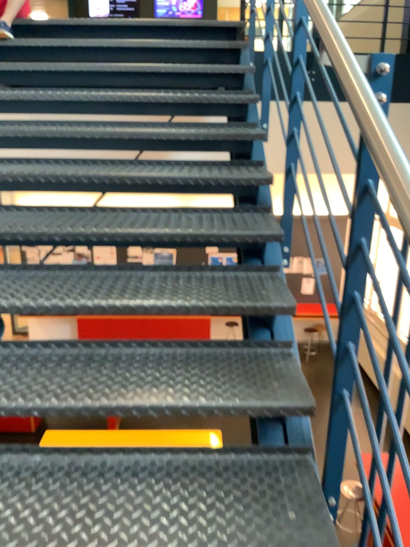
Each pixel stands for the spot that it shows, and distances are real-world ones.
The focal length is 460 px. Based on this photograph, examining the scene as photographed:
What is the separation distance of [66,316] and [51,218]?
0.49 metres

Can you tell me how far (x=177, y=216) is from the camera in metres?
1.87

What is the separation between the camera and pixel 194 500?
112 centimetres

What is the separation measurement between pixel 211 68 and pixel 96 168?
1229 millimetres

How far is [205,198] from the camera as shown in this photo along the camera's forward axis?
202cm

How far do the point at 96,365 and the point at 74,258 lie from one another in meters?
0.51

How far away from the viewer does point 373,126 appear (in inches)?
26.6

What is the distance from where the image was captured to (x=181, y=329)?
1.63m

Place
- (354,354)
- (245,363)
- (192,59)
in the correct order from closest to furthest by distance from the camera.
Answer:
(354,354) < (245,363) < (192,59)

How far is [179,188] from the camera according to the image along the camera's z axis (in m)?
2.07

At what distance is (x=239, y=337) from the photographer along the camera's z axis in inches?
68.2

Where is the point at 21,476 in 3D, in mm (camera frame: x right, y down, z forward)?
(-476, 543, 1202)

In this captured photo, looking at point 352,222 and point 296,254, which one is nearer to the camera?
point 352,222

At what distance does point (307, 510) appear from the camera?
3.63 ft

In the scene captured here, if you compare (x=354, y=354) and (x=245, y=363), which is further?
(x=245, y=363)

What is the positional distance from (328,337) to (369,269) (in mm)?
289

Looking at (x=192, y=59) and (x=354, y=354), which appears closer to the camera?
(x=354, y=354)

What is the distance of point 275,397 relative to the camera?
1278mm

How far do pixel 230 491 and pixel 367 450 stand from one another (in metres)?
0.35

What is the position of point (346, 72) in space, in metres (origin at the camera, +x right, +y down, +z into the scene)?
(0.24, -0.33, 0.77)

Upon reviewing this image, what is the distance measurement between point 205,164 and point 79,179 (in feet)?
1.93

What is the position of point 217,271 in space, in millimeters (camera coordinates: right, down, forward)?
(50, 14, 1697)

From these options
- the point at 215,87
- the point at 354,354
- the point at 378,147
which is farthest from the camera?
the point at 215,87
